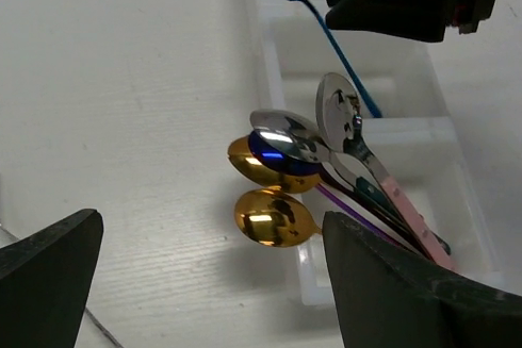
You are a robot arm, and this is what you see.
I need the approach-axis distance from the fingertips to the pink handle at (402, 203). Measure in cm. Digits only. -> 10.2
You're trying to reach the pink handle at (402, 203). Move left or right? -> right
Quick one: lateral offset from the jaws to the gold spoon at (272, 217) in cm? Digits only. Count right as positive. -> +3.5
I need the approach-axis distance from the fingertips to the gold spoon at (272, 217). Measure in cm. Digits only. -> 6.7
